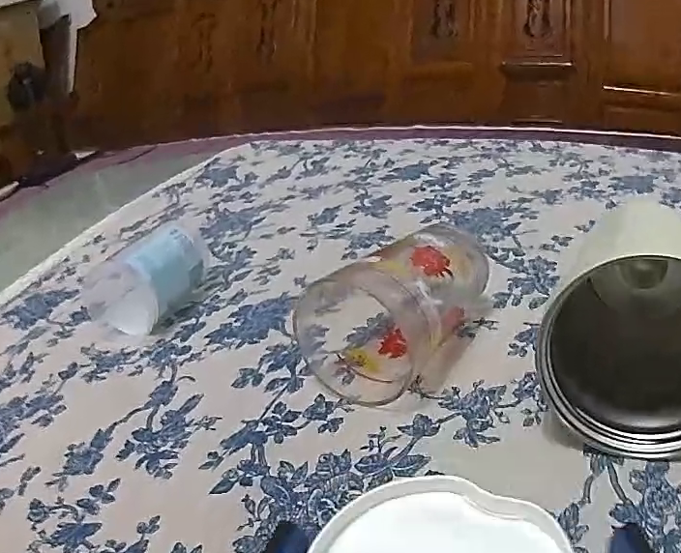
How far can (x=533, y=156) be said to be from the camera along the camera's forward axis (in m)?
0.64

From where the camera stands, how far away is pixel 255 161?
2.544ft

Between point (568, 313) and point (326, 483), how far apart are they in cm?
12.2

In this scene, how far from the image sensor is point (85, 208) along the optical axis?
0.77 metres

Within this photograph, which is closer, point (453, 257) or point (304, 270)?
point (453, 257)

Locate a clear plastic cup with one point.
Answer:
[153,292]

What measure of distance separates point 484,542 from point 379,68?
1454 mm

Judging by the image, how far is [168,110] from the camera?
175.1cm

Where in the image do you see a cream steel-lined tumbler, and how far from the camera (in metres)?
[646, 335], 0.235 metres

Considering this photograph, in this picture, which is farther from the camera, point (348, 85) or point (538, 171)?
point (348, 85)

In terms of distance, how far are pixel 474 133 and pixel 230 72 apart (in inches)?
30.58

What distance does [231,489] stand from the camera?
0.806 ft

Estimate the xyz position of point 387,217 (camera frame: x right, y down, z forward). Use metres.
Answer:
(0.040, -0.052, 0.519)

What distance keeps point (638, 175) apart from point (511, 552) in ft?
1.84

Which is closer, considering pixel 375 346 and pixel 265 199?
pixel 375 346

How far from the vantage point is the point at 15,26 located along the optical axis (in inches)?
68.40

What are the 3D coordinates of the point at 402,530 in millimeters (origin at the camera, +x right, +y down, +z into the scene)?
(11, 49, 109)

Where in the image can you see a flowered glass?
[395,326]

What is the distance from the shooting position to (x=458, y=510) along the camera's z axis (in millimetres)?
110

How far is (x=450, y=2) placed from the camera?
132.4cm
